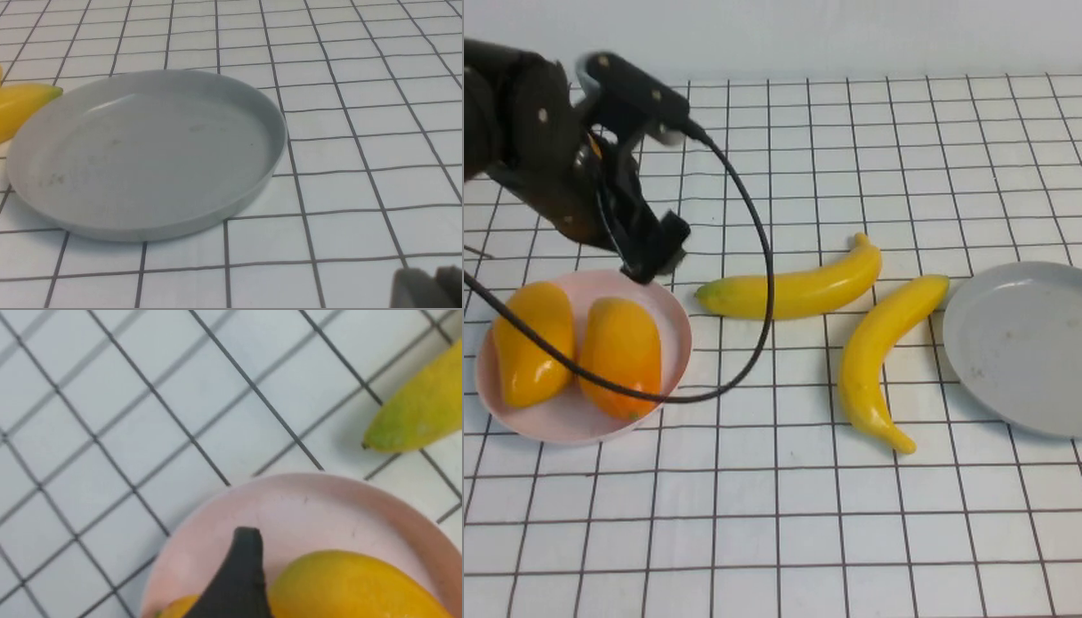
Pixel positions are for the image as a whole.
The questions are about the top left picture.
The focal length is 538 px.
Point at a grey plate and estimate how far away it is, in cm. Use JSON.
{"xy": [151, 149], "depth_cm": 39.4}
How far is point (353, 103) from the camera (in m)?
0.432
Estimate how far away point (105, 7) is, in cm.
63.2
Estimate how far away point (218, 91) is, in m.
0.439
